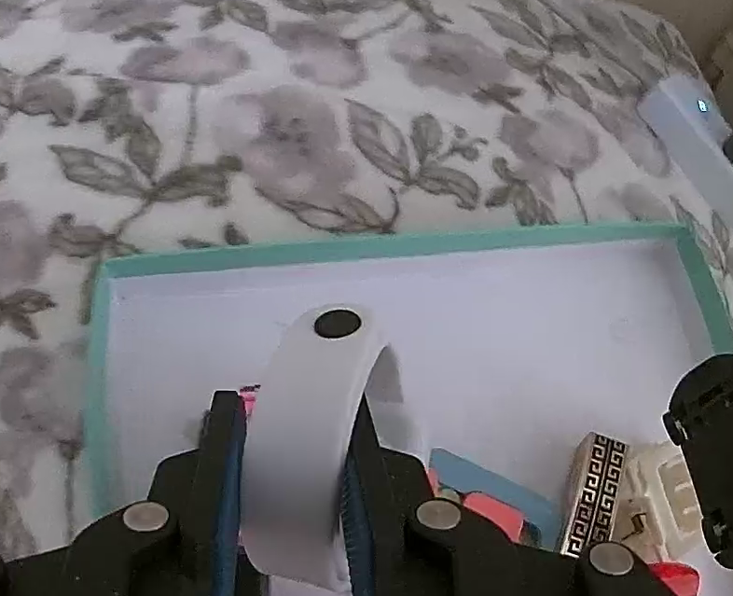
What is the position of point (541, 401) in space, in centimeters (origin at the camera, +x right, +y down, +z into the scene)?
(7.9, 4.6, 24.6)

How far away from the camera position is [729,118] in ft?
1.526

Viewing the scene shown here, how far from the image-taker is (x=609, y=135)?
1.106ft

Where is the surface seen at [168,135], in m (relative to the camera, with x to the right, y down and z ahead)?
(-0.098, -0.082, 0.267)

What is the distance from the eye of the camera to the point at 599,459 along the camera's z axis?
0.220 meters

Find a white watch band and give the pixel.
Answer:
[313, 423]

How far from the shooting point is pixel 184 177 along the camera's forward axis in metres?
0.260

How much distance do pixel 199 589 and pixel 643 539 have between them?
208 millimetres

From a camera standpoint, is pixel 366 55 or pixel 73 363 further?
pixel 366 55

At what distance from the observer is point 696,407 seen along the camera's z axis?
0.175 m

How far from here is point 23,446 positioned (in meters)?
0.194

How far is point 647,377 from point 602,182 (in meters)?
0.119

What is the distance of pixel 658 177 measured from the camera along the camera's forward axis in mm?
334

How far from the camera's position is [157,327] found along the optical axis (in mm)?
224

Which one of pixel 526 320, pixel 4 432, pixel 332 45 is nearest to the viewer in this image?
pixel 4 432

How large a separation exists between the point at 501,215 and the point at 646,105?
165 mm

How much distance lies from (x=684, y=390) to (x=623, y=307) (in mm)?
103

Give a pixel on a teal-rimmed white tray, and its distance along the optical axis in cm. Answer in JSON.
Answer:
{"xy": [379, 248], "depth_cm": 23.6}

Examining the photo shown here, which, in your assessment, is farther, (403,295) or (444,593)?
(403,295)

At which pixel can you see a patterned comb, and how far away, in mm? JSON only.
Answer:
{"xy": [593, 493], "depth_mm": 210}
